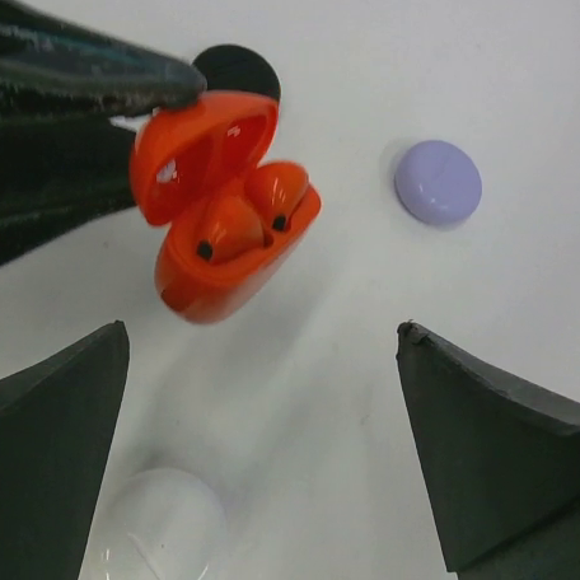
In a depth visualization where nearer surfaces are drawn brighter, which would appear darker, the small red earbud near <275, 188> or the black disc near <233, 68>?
the black disc
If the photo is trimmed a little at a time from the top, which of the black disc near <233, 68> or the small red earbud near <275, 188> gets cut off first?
the black disc
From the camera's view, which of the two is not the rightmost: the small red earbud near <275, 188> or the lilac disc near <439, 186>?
the small red earbud
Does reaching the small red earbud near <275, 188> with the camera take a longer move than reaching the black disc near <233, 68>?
no
